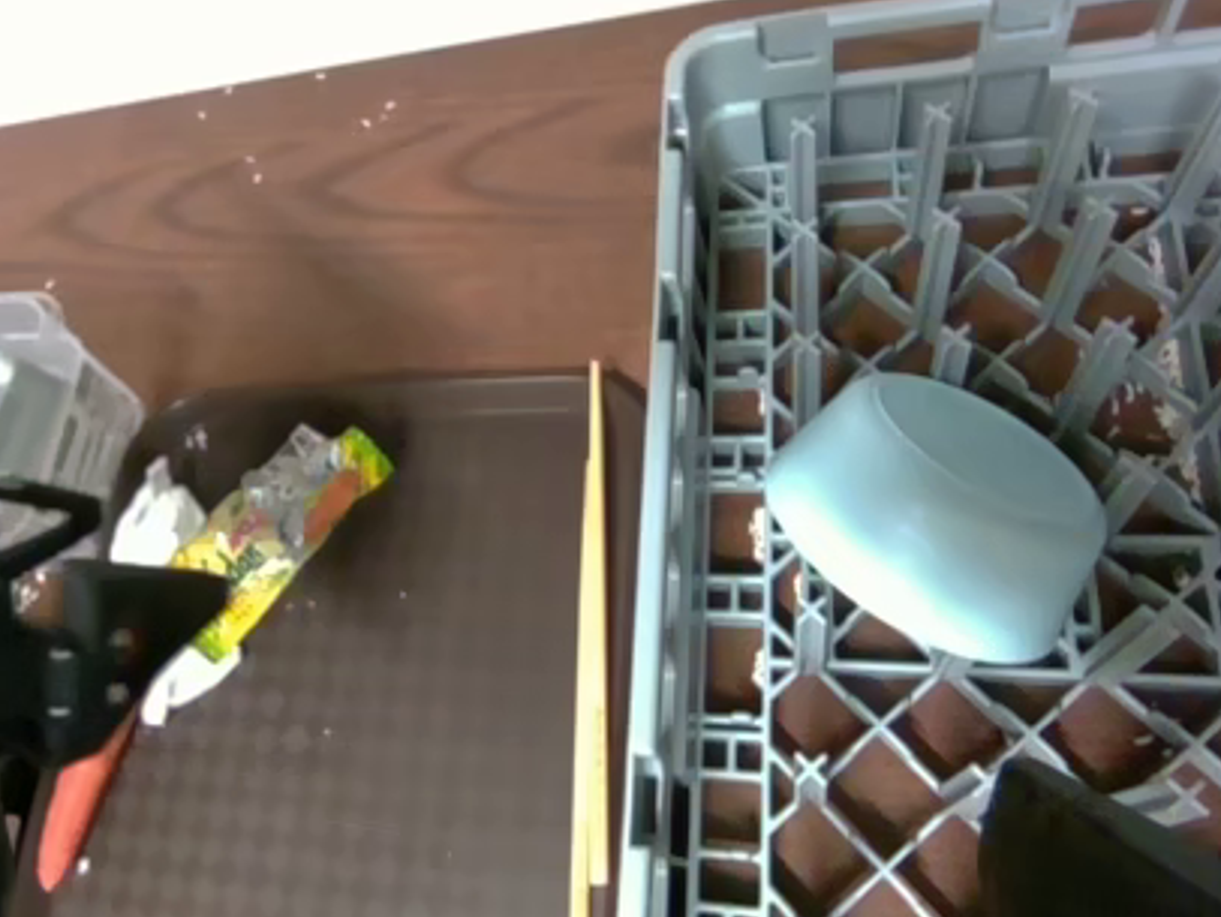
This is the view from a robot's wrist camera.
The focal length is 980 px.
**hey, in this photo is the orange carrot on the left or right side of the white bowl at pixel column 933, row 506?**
Left

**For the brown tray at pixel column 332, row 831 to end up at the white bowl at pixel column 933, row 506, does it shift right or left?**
Right

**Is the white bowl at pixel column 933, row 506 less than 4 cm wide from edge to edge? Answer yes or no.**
No

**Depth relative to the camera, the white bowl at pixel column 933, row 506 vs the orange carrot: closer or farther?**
Closer

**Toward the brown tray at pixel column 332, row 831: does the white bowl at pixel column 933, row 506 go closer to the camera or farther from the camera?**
Farther

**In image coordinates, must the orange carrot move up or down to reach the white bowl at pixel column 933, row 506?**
Up

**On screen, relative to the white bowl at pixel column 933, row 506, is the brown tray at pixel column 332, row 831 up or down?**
Down

